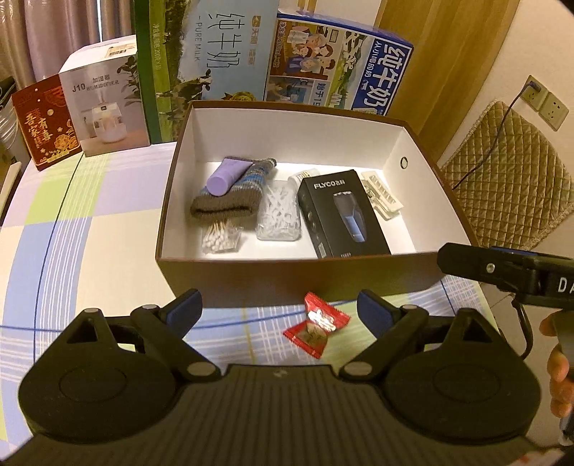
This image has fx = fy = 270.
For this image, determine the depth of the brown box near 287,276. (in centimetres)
23 cm
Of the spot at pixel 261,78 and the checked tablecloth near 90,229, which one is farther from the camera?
the spot at pixel 261,78
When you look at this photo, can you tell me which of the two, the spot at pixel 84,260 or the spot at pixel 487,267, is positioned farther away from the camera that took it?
the spot at pixel 84,260
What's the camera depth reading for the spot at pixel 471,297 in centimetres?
35 cm
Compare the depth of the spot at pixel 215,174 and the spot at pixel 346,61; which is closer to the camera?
the spot at pixel 215,174
